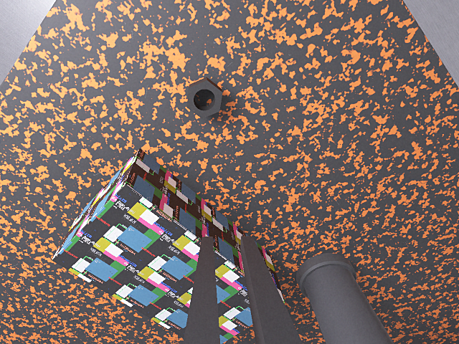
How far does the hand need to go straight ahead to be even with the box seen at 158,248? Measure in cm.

About 18.0 centimeters.

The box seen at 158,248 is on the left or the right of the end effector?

Left for the box seen at 158,248.

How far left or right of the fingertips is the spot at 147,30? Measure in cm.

Probably 6.8 centimeters to the left.

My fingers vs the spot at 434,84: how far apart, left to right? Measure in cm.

26.8 centimeters to the right.

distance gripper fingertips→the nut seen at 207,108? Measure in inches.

approx 10.2 inches

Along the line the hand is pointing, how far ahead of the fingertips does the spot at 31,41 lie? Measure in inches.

Roughly 10.6 inches.

